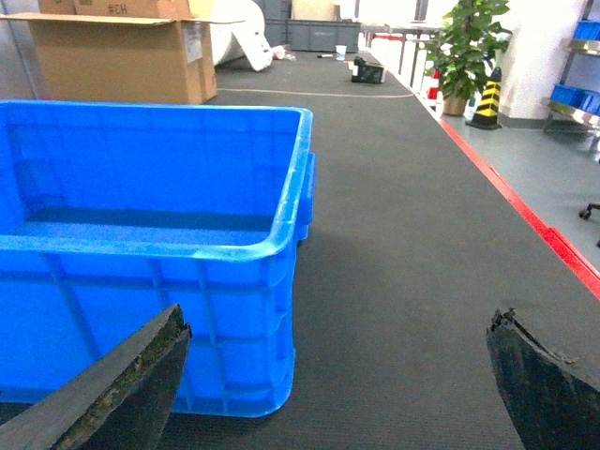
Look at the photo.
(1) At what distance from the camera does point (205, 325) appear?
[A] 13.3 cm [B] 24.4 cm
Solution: [B] 24.4 cm
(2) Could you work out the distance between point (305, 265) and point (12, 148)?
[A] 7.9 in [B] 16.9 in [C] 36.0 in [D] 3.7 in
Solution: [B] 16.9 in
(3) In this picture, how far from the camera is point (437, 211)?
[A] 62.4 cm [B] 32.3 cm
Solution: [A] 62.4 cm
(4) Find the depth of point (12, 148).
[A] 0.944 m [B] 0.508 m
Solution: [B] 0.508 m
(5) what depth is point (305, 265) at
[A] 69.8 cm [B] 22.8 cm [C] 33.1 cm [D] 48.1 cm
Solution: [D] 48.1 cm
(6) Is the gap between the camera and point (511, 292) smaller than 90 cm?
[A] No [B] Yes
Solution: [B] Yes
